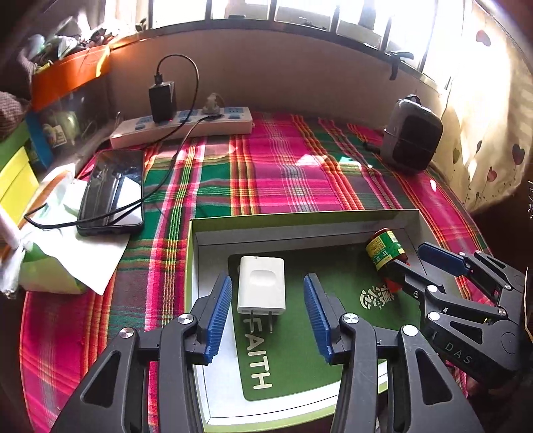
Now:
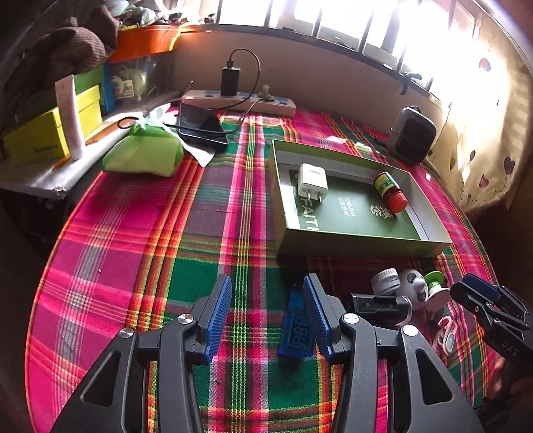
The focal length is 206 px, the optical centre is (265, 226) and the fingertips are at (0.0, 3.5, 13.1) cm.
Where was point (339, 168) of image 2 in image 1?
[310, 233]
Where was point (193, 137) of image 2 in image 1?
[95, 228]
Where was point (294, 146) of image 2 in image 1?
[235, 220]
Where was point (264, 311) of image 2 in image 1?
out of view
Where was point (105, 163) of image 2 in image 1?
[22, 284]
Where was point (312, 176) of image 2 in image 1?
[258, 285]
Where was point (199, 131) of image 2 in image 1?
[104, 217]
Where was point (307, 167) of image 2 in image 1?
[252, 263]
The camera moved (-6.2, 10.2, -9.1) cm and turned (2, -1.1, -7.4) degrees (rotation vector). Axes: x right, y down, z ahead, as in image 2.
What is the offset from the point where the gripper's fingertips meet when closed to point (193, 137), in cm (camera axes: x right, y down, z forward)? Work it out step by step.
Same point in image 1: (95, 228)
Lens distortion: too large to triangulate
Depth by eye ≈ 23.5 cm
Right of the camera ≈ -9.4 cm
Down from the camera ≈ -11.5 cm
From the fingertips = (right, down, depth) - fingertips = (-9.4, -11.5, 23.5) - (0.0, 3.5, 13.1) = (-9.4, -15.0, 10.4) cm
Would closing now pinch that exact spot? no
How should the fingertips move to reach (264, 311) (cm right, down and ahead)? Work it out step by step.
Same point in image 1: out of view, so can't triangulate
Depth by eye ≈ 14.4 cm
Right of the camera ≈ -0.1 cm
Down from the camera ≈ 6.3 cm
From the fingertips = (right, down, depth) - fingertips = (-0.1, 6.3, 14.4) - (0.0, 3.5, 13.1) = (-0.1, 2.8, 1.3) cm
Would closing now pinch that exact spot? no
